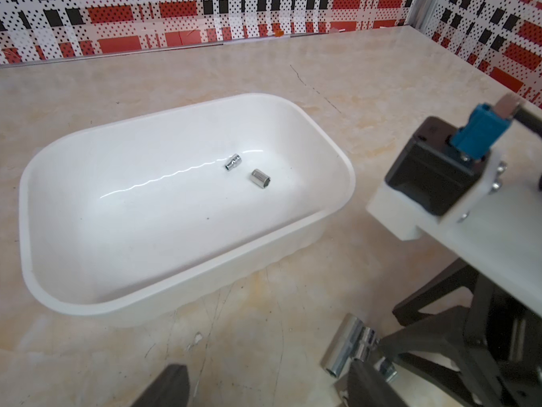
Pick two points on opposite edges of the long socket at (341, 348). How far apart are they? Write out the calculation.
Real span ≈ 4.7 cm
Edges: (328, 373), (357, 318)
Apparent span = √((357 − 328)² + (373 − 318)²) = 62 px
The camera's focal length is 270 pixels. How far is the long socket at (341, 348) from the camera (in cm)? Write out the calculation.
Depth = focal length × real span ÷ apparent span = 270 × 4.7 ÷ 62 = 20.5 cm
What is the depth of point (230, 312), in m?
0.220
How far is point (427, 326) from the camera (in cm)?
15.7
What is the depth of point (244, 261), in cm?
19.0
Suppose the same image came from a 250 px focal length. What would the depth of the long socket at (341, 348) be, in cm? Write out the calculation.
Depth = focal length × real span ÷ apparent span = 250 × 4.7 ÷ 62 = 19.0 cm
